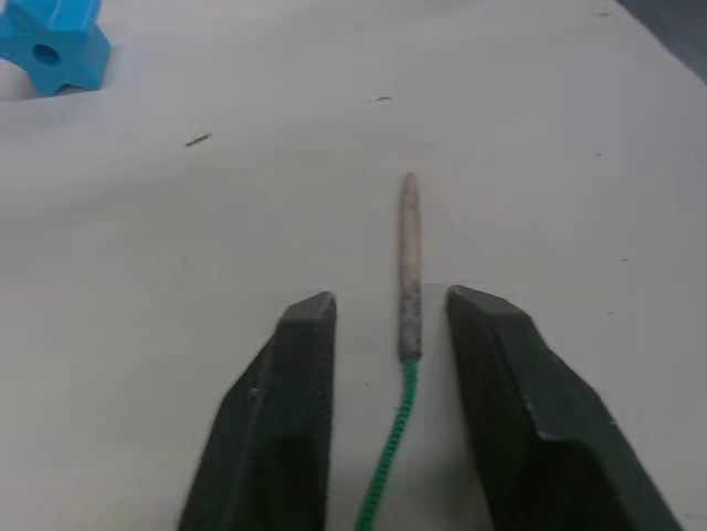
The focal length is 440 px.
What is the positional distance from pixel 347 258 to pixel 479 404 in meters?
0.048

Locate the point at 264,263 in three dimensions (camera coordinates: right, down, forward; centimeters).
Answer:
(-2.3, 0.0, 10.9)

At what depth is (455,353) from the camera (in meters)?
0.093

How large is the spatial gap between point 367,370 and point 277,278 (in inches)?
1.26

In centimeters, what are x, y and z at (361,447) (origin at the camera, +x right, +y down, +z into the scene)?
(0.1, 3.5, 8.3)

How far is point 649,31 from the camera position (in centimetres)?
15.8

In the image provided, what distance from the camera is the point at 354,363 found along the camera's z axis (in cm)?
9.3

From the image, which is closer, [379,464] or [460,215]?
[379,464]

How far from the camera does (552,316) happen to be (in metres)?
0.097

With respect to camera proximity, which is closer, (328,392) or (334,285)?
(328,392)

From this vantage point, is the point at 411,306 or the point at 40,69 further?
the point at 40,69

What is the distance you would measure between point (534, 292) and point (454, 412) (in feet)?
0.114

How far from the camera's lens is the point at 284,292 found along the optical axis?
0.104 m

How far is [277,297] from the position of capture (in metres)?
0.104

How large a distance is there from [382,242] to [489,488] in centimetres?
6.0

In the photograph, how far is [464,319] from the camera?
8.5 cm

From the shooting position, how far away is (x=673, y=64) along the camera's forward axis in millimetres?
147

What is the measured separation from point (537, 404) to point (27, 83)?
19.8cm

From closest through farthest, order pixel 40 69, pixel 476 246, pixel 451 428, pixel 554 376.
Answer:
pixel 554 376 → pixel 451 428 → pixel 476 246 → pixel 40 69

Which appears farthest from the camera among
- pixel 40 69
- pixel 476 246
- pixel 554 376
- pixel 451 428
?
pixel 40 69

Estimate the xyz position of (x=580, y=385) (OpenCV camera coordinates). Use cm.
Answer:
(3.3, 1.8, 6.4)

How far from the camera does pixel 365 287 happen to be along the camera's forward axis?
0.104 metres

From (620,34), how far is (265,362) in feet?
0.570
